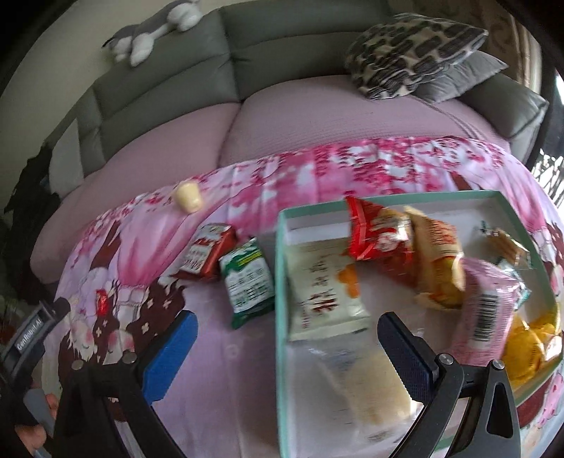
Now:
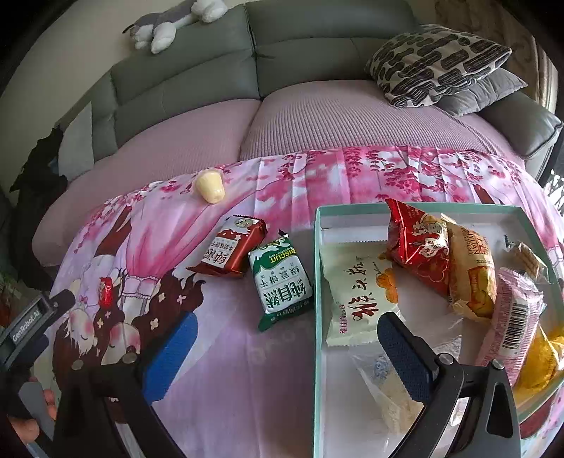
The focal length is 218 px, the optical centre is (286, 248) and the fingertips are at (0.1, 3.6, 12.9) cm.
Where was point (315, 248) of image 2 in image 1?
[277, 250]
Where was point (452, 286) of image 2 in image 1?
[419, 277]
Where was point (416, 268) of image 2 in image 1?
[381, 262]
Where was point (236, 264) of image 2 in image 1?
[210, 269]
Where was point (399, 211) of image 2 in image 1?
[356, 208]
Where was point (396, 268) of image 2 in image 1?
[359, 263]
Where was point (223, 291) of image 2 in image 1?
[202, 294]
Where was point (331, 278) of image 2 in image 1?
[294, 277]
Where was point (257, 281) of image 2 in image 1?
[227, 283]
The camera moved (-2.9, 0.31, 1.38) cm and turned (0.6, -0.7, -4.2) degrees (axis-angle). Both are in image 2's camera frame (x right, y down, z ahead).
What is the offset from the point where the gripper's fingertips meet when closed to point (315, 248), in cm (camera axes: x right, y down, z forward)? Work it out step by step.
Same point in image 1: (277, 250)
Lens distortion: small
Without the rotation = (277, 250) rotated by (-0.6, 0.7, 4.2) degrees = (279, 252)
Disparity in x = 279 - 315 = -36 px
Pixels from centre = 279 - 286 = -7 px
Depth = (focal length · move right - pixels from centre · move ahead) / disparity = (218 · (-2.9) - (-7) · 1.38) / (-36) = (-632.2 - (-9.66)) / (-36) = -622.54 / (-36) = 17.3 cm
Right of the camera = (x - centre x) · depth / focal length = (315 - 286) · 17.3 / 218 = 2.3 cm
Down from the camera = (y - centre y) · depth / focal length = (248 - 248) · 17.3 / 218 = 0.0 cm
From the fingertips = (right, down, depth) - fingertips = (2.3, 0.0, 17.3) - (0.1, 3.6, 12.9) = (2.2, -3.6, 4.4) cm
Between the fingers? no
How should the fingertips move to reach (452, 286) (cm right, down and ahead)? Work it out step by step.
Same point in image 1: (419, 277)
Lens distortion: too large to triangulate
Estimated depth ≈ 14.2 cm
Right of the camera ≈ 14.1 cm
Down from the camera ≈ 3.2 cm
From the fingertips = (right, down, depth) - fingertips = (14.1, 3.2, 14.2) - (0.1, 3.6, 12.9) = (14.0, -0.4, 1.3) cm
Between the fingers? no
